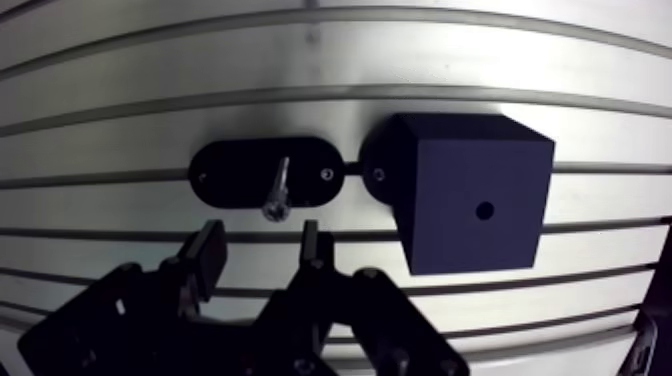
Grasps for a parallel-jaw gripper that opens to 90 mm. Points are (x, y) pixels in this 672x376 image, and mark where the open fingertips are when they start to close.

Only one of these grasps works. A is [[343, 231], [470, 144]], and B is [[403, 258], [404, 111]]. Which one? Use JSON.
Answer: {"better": "B", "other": "finger_hits_object"}

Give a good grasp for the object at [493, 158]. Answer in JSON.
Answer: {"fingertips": [[405, 257], [423, 111]]}

